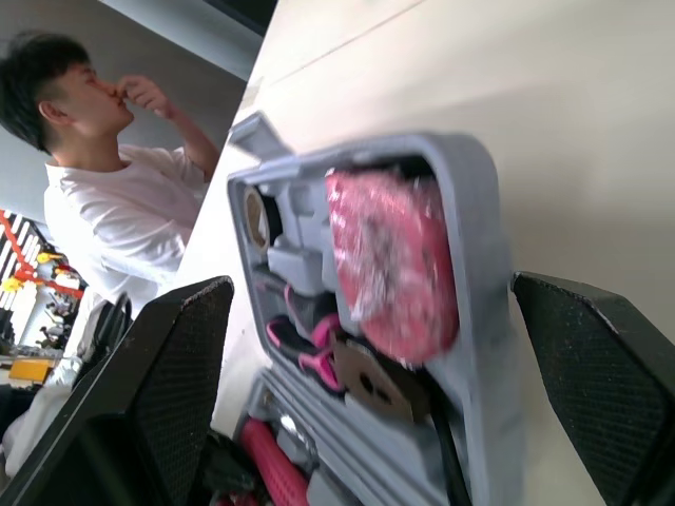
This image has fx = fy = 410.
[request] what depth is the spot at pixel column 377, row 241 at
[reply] about 10.6 centimetres
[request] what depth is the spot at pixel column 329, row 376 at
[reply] about 18.4 centimetres
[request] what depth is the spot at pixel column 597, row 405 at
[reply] about 6.9 centimetres
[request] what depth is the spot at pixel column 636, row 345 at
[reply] about 6.2 centimetres
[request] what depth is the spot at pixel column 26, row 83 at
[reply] about 80.5 centimetres
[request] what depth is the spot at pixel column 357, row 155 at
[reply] about 12.0 centimetres
